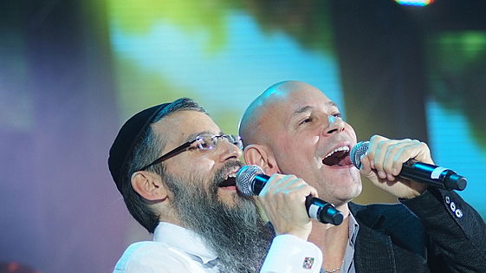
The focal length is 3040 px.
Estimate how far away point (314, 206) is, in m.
4.81
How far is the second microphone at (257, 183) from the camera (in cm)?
483.4
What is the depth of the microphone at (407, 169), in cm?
502.5
